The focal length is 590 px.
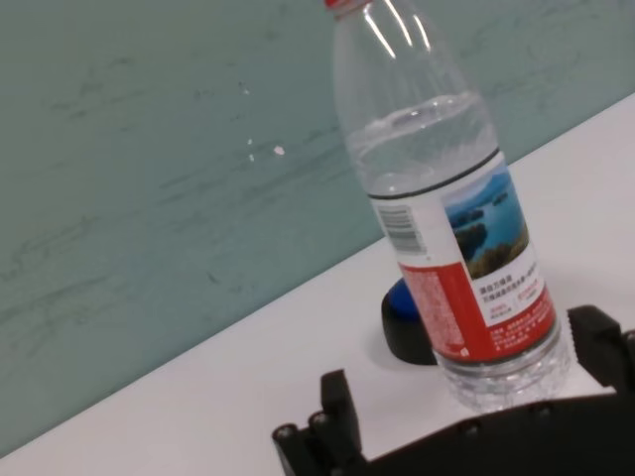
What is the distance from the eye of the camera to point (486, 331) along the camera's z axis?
0.892 ft

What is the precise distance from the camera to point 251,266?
21.51 inches

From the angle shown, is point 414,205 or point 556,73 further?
point 556,73

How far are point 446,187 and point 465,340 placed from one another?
76mm

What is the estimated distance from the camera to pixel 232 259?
0.538m

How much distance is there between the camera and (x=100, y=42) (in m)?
0.468

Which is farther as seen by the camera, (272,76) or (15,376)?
(272,76)

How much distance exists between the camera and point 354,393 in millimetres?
367

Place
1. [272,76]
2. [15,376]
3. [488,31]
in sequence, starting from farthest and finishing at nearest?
[488,31], [272,76], [15,376]

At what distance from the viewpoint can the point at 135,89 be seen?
0.483 metres

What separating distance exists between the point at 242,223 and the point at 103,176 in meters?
0.122

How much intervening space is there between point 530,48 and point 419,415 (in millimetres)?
464

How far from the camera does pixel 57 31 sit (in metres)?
0.454

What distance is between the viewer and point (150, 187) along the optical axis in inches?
19.68

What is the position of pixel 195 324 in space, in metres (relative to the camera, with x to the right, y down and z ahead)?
(-0.115, 0.068, 0.533)

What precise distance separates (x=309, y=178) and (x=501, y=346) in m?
0.318

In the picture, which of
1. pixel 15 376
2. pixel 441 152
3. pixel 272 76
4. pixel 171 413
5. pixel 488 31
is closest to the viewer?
pixel 441 152

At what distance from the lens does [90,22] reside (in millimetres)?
462

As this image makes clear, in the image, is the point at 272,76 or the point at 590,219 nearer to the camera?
the point at 590,219

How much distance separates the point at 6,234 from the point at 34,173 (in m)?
0.052

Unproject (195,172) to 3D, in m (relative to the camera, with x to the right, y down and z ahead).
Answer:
(-0.111, -0.066, 0.513)

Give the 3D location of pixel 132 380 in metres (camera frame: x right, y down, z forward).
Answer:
(-0.166, 0.113, 0.518)

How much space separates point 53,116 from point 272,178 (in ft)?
0.601
